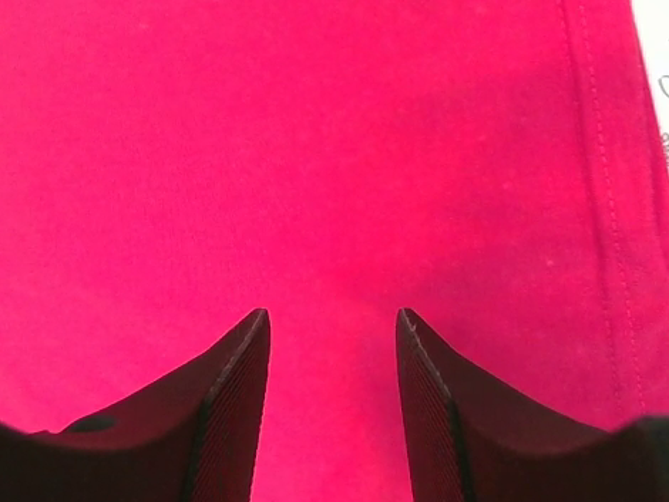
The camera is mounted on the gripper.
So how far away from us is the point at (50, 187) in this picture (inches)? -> 9.1 inches
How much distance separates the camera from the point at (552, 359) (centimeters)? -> 17.9 centimeters
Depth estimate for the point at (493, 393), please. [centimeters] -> 9.0 centimeters
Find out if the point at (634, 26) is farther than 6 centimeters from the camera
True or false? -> true
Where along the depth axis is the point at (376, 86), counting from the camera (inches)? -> 6.9 inches
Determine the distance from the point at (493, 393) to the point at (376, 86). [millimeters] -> 115 millimeters
